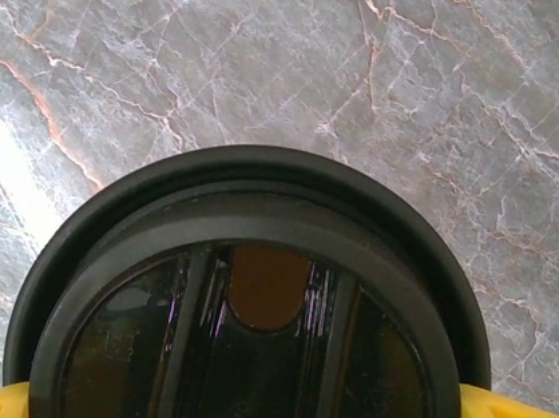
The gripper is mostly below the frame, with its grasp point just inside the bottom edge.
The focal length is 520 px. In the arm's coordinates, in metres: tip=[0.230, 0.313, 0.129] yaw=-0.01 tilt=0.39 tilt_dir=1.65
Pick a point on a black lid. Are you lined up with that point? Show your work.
Black lid: pixel (245, 375)
Where the gripper would land: (250, 415)
Error right in the picture ≈ -0.001 m
Error up in the picture ≈ 0.009 m
Picture right, in the arm's axes = (cos(yaw), sin(yaw)) = (cos(-0.01), sin(-0.01)) = (1.000, -0.010)
Picture up, in the arm's axes = (-sin(yaw), cos(yaw)) = (0.010, 1.000)
Move = error right × picture right + error up × picture up = -0.001 × (1.000, -0.010) + 0.009 × (0.010, 1.000) = (-0.001, 0.009) m
New position = tip + move = (0.230, 0.313) + (-0.001, 0.009) = (0.229, 0.322) m
Length of the move = √((-0.001)² + 0.009²) = 0.009 m
Lined up (within 0.02 m)? 0.009 < 0.02, so yes
